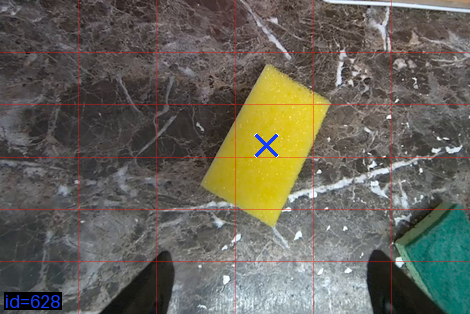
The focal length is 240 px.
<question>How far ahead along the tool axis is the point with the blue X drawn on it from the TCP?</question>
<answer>11.5 centimetres</answer>
